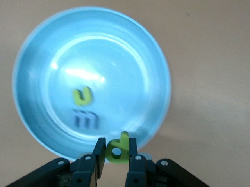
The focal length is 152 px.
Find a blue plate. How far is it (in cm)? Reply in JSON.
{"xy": [129, 46], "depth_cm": 20.6}
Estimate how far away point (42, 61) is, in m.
0.204
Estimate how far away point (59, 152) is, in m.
0.197
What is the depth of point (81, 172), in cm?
9.3
